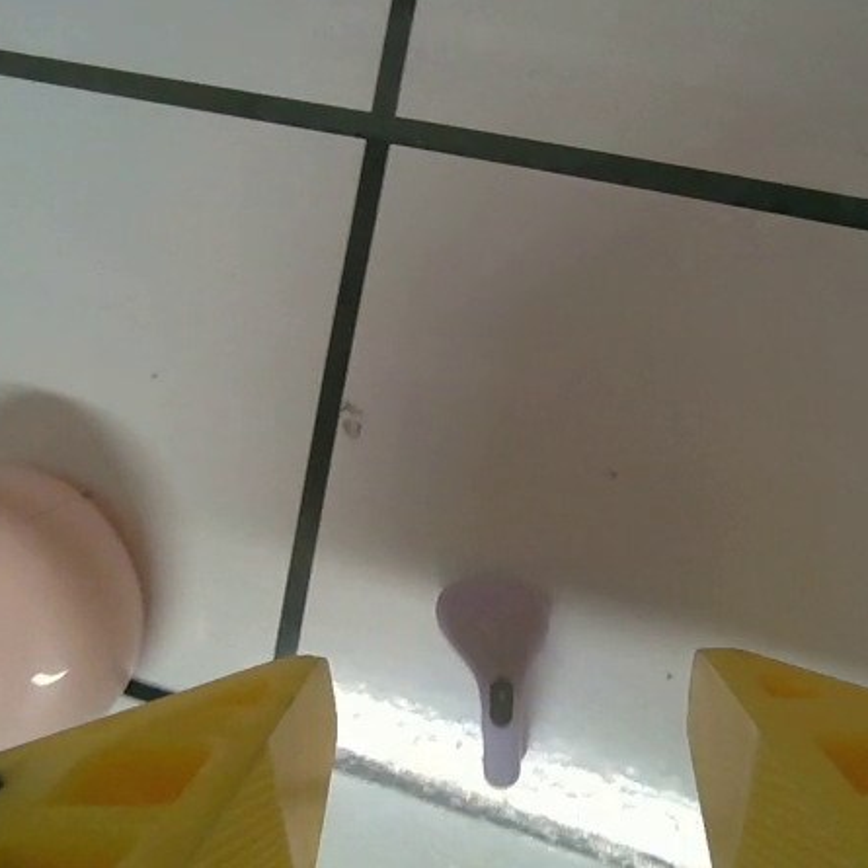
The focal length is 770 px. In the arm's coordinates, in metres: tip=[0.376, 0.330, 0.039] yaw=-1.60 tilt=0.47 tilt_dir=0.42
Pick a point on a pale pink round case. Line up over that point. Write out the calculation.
Pale pink round case: at (6, 593)
Going straight down, the gripper lands at: (542, 629)
Offset right in the image ≈ -0.079 m
Offset up in the image ≈ 0.007 m
Image right, in the arm's axes = (cos(yaw), sin(yaw)) = (cos(-1.60), sin(-1.60)) = (-0.029, -1.000)
Image up, in the arm's axes = (-sin(yaw), cos(yaw)) = (1.000, -0.029)
Move = offset right × image right + offset up × image up = -0.079 × (-0.029, -1.000) + 0.007 × (1.000, -0.029) = (0.009, 0.079) m
Goal = tip + move = (0.376, 0.330) + (0.009, 0.079) = (0.385, 0.409) m
Distance to move = √(0.009² + 0.079²) = 0.080 m
Lined up before moving (within 0.02 m)? 0.080 ≥ 0.02, so no
